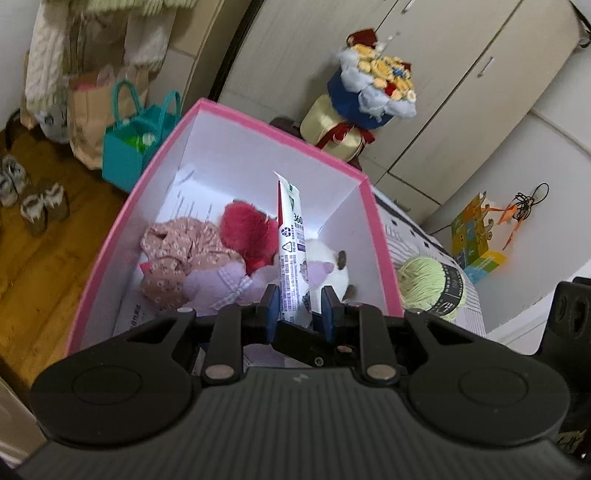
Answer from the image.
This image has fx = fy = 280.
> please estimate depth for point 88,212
85.5 cm.
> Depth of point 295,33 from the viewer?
72.0 cm.
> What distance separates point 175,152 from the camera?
23.2 cm.
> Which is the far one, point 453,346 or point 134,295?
Point 134,295.
